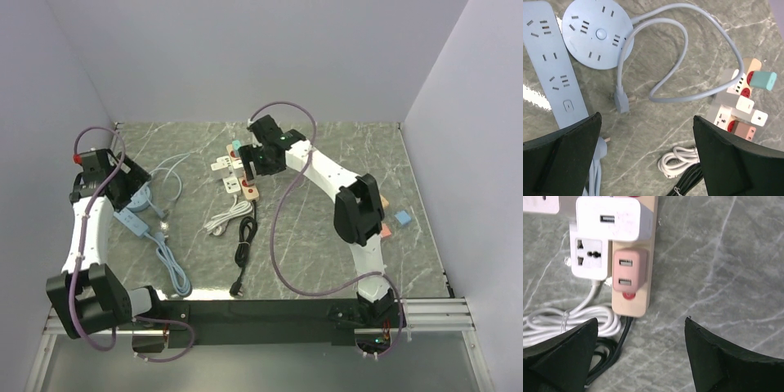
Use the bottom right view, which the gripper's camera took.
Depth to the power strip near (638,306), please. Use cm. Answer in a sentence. It's 22.1 centimetres away.
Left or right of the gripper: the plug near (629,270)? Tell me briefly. Looks like left.
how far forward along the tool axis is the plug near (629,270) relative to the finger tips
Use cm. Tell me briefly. Around 4.2 centimetres to go.
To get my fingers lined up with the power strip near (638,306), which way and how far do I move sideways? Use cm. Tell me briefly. Best guess: 0.5 centimetres to the left.
